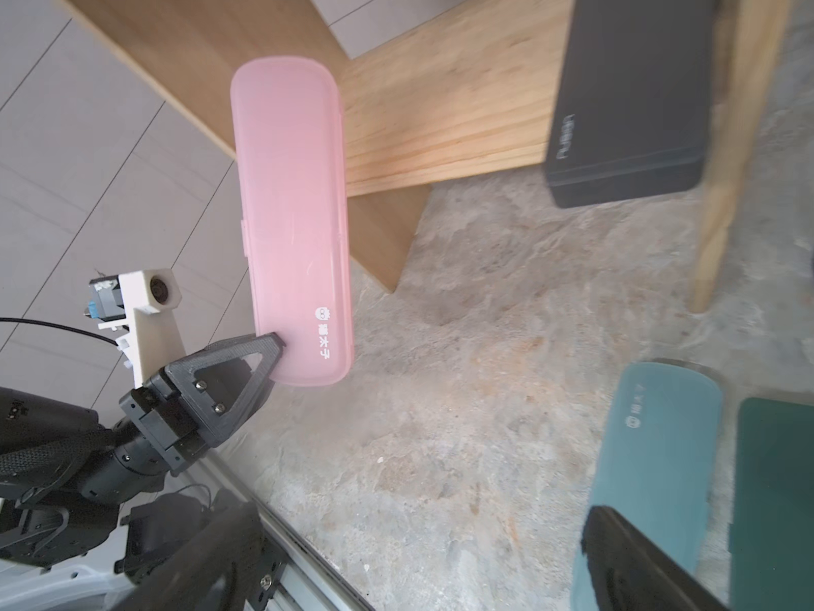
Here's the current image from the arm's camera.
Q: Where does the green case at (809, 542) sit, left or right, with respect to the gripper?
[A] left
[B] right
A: B
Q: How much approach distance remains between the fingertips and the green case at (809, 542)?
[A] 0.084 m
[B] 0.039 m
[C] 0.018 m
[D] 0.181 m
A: A
